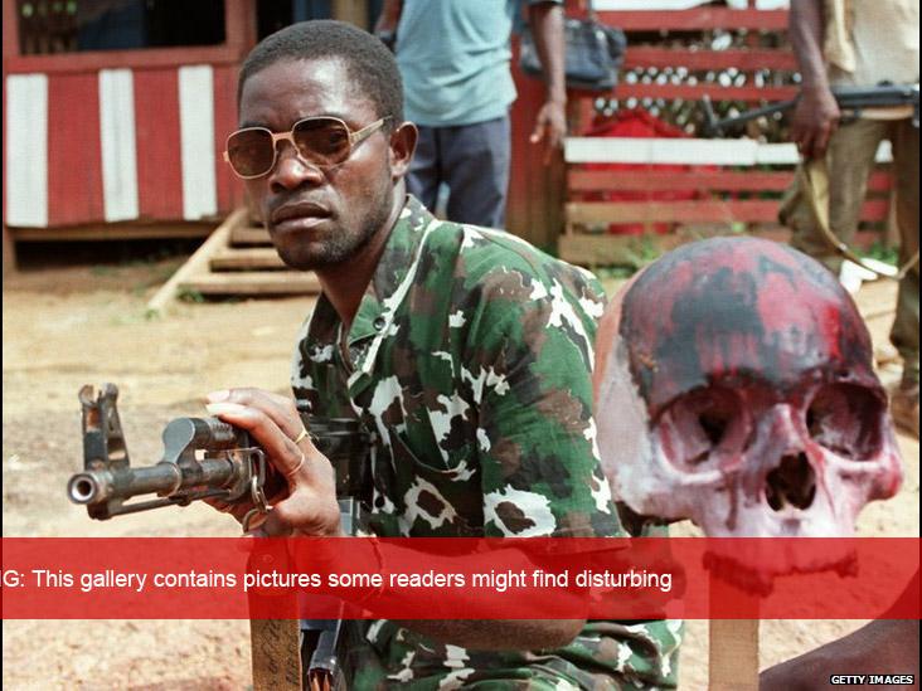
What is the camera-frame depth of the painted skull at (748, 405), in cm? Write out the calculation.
Opposite edges: (594, 395), (889, 397)
True size across the view ≈ 24.5 cm
Size in pixels = √((889 - 594)² + (397 - 395)²) = 295 px
Focal length ≈ 1250 px
Distance = focal length · true size / size in pixels = 1250 · 24.5 / 295 = 103.8 cm
